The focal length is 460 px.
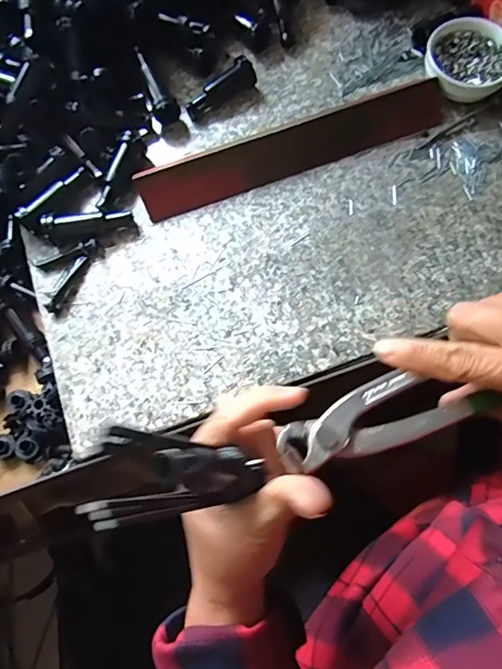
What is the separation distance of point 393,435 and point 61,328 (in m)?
0.260

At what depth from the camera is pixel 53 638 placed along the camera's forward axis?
1.028m

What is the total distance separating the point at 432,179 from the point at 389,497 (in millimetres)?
362

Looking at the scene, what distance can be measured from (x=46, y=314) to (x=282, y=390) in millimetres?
218

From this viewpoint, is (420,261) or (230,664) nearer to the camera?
(230,664)

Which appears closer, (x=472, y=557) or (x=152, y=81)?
(x=472, y=557)

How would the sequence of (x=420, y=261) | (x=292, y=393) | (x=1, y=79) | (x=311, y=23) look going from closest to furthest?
(x=292, y=393) < (x=420, y=261) < (x=1, y=79) < (x=311, y=23)

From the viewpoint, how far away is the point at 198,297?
1.187 feet

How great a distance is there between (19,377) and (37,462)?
72 millimetres

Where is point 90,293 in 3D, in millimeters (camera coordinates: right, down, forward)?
(-124, -31, 371)

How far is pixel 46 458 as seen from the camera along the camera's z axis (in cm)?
35.4

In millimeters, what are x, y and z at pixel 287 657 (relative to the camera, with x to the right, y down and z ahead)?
(23, 197, 272)

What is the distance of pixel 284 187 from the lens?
0.389 metres

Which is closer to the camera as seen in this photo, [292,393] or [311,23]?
[292,393]

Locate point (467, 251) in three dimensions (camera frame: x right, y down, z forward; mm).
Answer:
(171, -66, 356)

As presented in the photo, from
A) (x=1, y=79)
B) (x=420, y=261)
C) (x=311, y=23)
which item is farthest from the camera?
(x=311, y=23)

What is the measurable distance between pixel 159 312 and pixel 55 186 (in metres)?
0.135

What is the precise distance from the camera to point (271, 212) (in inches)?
15.04

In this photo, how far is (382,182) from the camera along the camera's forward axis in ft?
1.254

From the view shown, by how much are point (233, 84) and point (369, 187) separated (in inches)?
6.04

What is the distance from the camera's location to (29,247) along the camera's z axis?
39.2cm

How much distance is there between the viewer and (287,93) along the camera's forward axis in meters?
0.422

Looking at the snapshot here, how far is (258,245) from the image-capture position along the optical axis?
37.2cm
